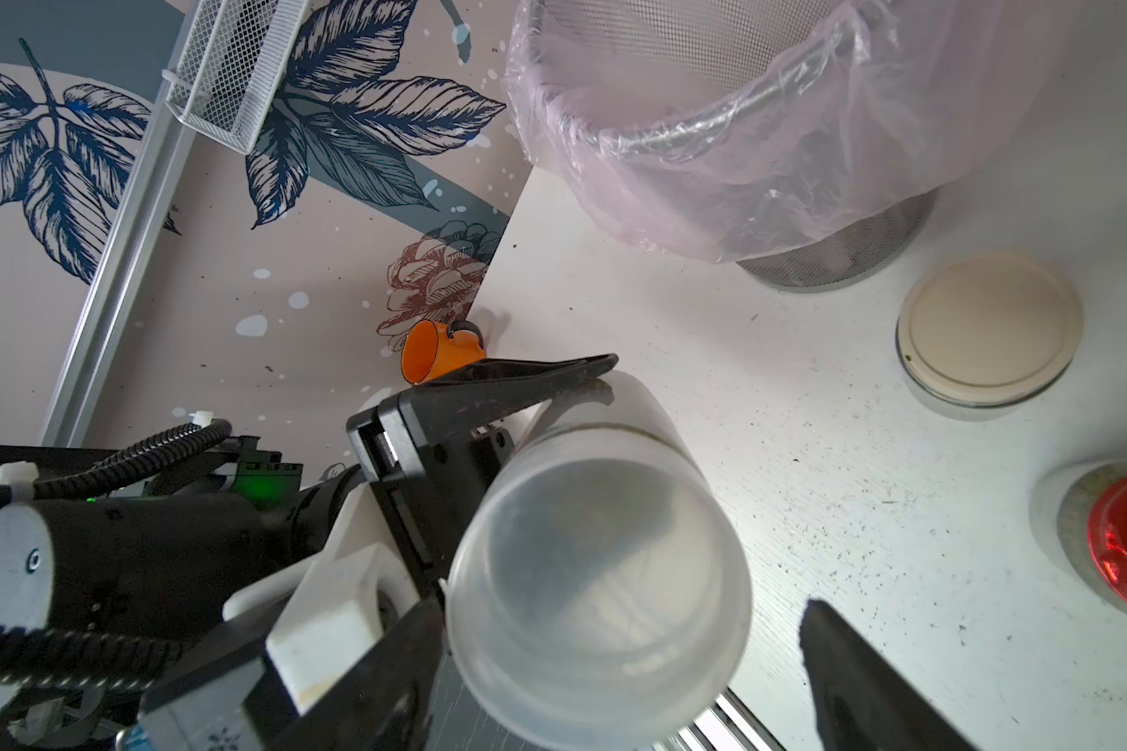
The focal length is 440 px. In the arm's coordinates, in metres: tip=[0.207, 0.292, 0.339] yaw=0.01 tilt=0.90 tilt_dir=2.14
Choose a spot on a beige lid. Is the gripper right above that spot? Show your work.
Beige lid: at (989, 327)
Spot straight below the gripper: (841, 533)
Error right in the image: about 0.101 m
Error up in the image: about 0.111 m
Image right, in the arm's axes = (cos(yaw), sin(yaw)) = (cos(0.01), sin(0.01)) = (1.000, 0.010)
Image up, in the arm's axes = (-sin(yaw), cos(yaw)) = (-0.010, 1.000)
Move = error right * image right + error up * image up = 0.101 * (1.000, 0.010) + 0.111 * (-0.010, 1.000) = (0.100, 0.112) m
New position = tip + move = (0.207, 0.292) + (0.100, 0.112) = (0.307, 0.404) m
Length of the move = sqrt(0.100^2 + 0.112^2) = 0.150 m
Lined up (within 0.02 m)? 0.150 >= 0.02, so no
